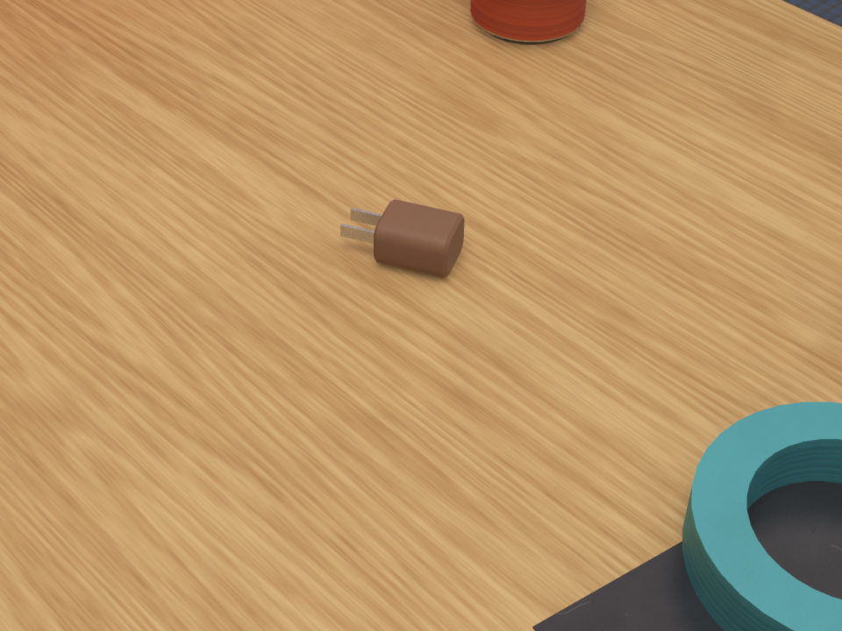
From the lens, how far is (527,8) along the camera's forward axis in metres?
0.752

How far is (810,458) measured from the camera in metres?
0.521

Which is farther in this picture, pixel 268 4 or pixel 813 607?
pixel 268 4

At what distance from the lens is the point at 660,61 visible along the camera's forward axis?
29.92 inches

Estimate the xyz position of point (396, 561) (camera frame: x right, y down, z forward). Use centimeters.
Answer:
(-0.9, 9.0, 50.0)

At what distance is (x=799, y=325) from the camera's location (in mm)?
599

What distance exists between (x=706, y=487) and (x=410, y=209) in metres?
0.198

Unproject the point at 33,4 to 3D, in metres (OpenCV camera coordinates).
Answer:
(-0.226, -0.181, 0.796)

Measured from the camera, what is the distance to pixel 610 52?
2.516 feet

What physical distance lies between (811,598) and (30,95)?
480 mm

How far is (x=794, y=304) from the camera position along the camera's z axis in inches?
23.99

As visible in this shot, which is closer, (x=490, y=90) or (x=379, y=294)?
(x=379, y=294)

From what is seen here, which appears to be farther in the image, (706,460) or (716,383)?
(716,383)

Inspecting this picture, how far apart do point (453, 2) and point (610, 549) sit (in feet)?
1.338

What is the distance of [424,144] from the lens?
69.7cm

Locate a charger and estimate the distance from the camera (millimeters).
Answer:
[411, 237], 607 millimeters

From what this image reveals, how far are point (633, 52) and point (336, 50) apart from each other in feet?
0.547

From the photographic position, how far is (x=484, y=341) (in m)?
0.588
